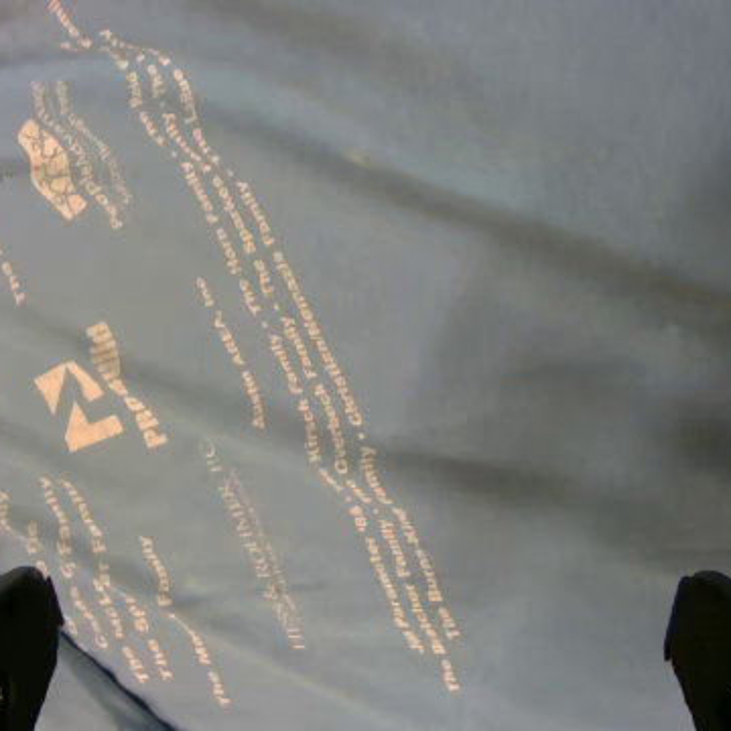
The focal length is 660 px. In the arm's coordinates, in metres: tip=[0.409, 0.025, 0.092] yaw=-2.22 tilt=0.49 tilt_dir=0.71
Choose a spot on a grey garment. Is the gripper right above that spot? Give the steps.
Grey garment: at (638, 214)
Going straight down, the gripper lands at: (537, 387)
Gap right in the image ≈ 0.020 m
Gap up in the image ≈ 0.048 m
Image right, in the arm's axes = (cos(yaw), sin(yaw)) = (cos(-2.22), sin(-2.22)) = (-0.605, -0.797)
Image up, in the arm's axes = (-sin(yaw), cos(yaw)) = (0.797, -0.605)
Move = gap right * image right + gap up * image up = 0.020 * (-0.605, -0.797) + 0.048 * (0.797, -0.605) = (0.026, -0.045) m
Goal = tip + move = (0.409, 0.025) + (0.026, -0.045) = (0.435, -0.020) m
Distance to move = sqrt(0.026^2 + (-0.045)^2) = 0.052 m
Lined up (within 0.02 m)? 0.052 >= 0.02, so no
